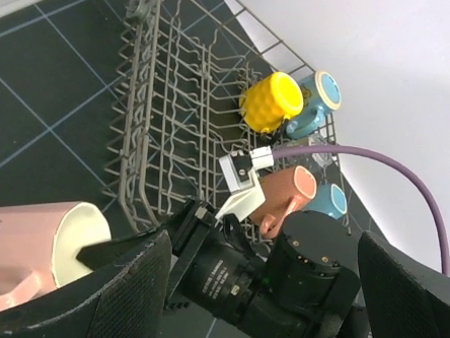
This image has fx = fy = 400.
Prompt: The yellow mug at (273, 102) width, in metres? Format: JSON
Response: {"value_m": 0.079}

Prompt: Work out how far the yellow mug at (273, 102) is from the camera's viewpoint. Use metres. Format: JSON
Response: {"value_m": 0.674}

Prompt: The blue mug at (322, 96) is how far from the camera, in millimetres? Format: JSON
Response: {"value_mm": 743}

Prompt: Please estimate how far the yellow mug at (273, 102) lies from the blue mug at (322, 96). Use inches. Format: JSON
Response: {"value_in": 4.7}

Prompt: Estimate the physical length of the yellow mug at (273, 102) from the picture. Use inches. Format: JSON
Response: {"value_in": 4.4}

